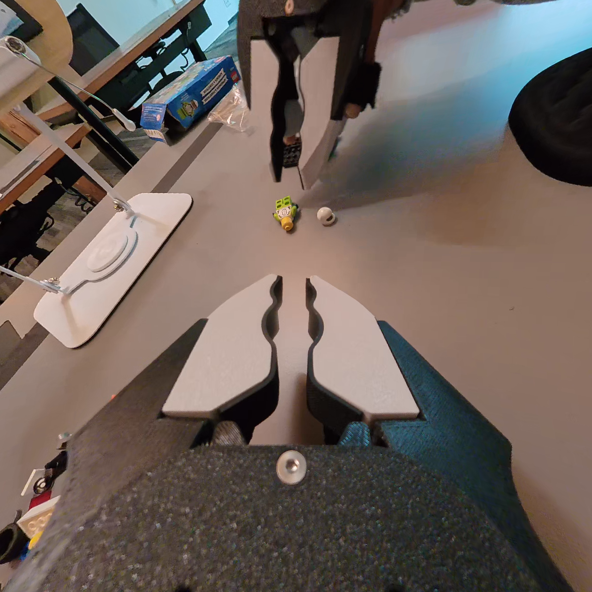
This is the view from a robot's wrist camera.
(1) please estimate depth for the loose bricks at pixel column 29, row 525
Give it in millimeters.
Solution: ~167 mm
(2) please estimate depth for the spot at pixel column 342, row 85
Give it in millimeters.
Solution: ~158 mm
(3) please estimate depth for the spot at pixel column 91, row 82
Give it in millimeters.
Solution: ~1191 mm
